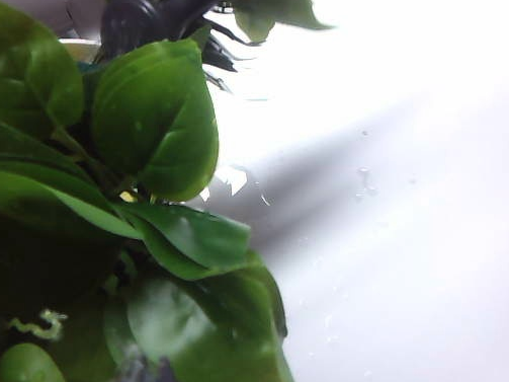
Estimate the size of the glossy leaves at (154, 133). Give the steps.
Actual size ≈ 5.1 cm
Endpoints: (136, 49), (170, 200)
Size in the image = √((170 − 136)² + (200 − 49)²) = 155 px
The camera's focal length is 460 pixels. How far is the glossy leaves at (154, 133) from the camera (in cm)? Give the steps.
Distance = focal length × actual size ÷ size in the image = 460 × 5.1 ÷ 155 = 15.1 cm
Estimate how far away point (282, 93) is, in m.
0.45
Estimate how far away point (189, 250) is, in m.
0.13
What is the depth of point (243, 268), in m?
0.13
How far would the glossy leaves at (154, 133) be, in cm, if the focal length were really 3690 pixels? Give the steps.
Distance = focal length × actual size ÷ size in the image = 3690 × 5.1 ÷ 155 = 121.4 cm
